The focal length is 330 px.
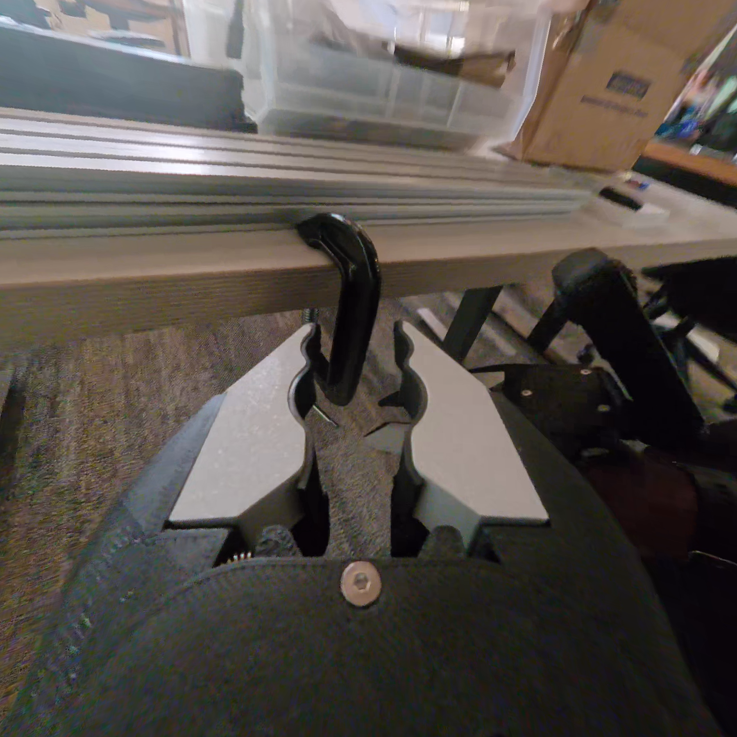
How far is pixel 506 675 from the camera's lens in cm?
4.3

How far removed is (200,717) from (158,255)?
18.0 centimetres

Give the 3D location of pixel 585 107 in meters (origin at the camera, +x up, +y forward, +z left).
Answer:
(0.443, 0.554, -0.365)

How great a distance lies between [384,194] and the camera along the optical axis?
238 mm

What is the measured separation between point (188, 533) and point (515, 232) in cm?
33.7

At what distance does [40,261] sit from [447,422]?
18.5 centimetres

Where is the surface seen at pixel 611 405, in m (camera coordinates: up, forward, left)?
(-0.020, 0.191, -0.137)

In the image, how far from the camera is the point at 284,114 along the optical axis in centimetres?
33.7

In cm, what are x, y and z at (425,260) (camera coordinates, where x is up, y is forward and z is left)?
(7.6, 22.7, -3.9)

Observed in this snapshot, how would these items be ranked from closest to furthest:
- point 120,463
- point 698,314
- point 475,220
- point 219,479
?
point 219,479 → point 475,220 → point 120,463 → point 698,314

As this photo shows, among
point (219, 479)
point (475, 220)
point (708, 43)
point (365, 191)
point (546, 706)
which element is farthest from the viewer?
point (708, 43)

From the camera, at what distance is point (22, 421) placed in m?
0.78

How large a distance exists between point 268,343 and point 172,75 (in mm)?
942

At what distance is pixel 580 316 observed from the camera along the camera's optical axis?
16.8 centimetres

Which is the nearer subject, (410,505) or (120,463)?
(410,505)

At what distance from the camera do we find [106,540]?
0.195 feet

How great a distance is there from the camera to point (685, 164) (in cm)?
88.7

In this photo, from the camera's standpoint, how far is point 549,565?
0.06 m

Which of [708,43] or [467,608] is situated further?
[708,43]

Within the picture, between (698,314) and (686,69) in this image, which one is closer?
(686,69)

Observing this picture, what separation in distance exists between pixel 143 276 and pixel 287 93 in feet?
0.95

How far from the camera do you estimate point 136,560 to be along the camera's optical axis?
5.7cm

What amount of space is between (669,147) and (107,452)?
5.610ft
